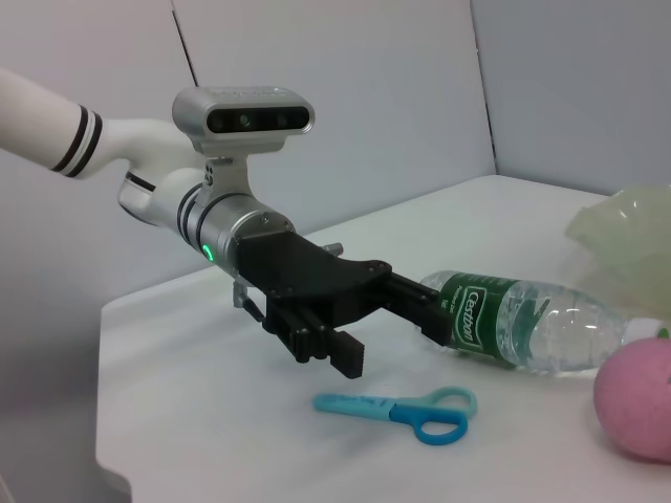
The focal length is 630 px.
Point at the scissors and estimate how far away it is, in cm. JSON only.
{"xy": [404, 410], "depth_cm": 42.9}
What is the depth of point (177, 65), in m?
0.823
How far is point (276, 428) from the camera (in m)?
0.459
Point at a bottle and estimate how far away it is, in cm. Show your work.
Pixel: (524, 320)
Opposite edges: (536, 369), (547, 284)
Apparent span = √((547 − 536)² + (369 − 284)²) = 86 px
True span ≈ 5.9 cm
Depth = focal length × true span ÷ apparent span = 630 × 5.9 ÷ 86 = 43.2 cm
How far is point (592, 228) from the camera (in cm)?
55.1
